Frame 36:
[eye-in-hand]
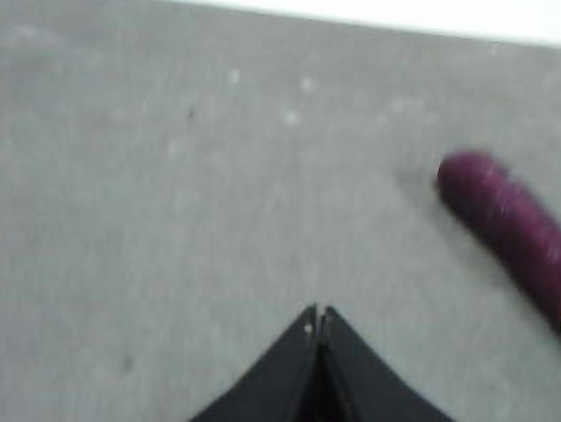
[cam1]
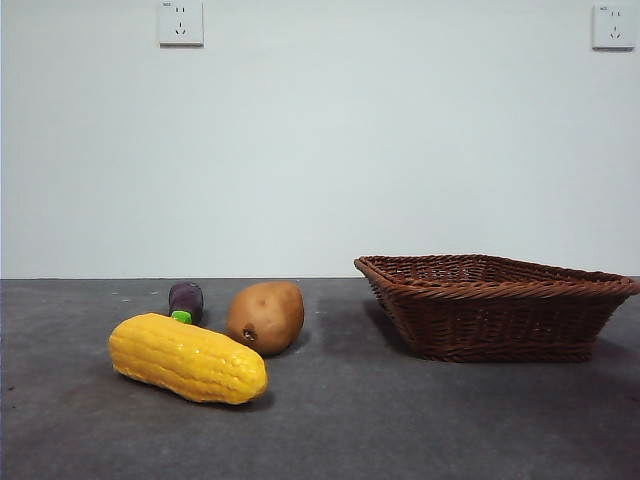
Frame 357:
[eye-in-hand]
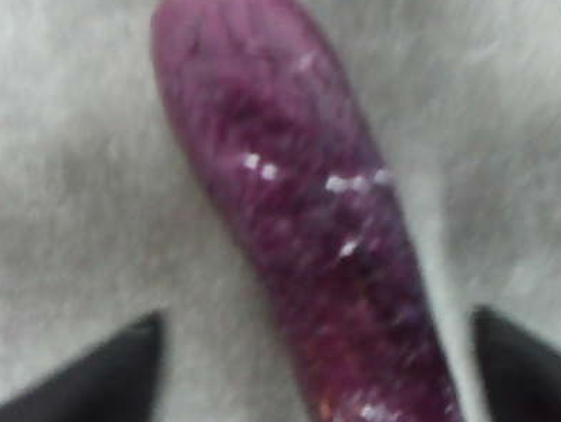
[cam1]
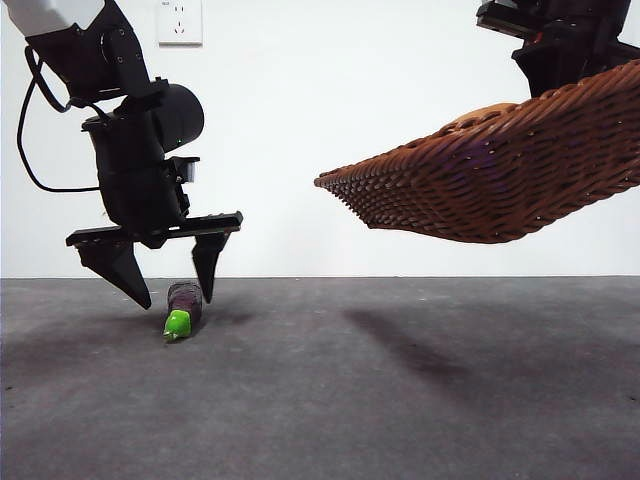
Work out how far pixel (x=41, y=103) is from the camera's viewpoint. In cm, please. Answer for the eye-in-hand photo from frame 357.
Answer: 16.5 centimetres
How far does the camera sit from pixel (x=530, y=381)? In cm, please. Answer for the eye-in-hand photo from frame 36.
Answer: 30.0 centimetres
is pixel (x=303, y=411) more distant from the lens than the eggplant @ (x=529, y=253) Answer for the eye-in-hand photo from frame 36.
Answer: nope
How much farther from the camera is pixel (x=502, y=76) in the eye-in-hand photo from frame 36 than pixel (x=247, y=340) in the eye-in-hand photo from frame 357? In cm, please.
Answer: 48.5 centimetres
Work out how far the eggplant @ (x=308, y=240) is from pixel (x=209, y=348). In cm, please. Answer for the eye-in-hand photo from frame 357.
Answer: 4.8 centimetres
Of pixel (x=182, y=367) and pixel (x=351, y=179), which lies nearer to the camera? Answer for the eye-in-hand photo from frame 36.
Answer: pixel (x=182, y=367)
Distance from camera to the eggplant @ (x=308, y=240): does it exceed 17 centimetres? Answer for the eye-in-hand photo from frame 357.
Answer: nope
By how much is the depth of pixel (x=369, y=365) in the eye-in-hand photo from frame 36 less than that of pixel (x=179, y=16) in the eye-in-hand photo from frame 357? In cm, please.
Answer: 3.7 centimetres
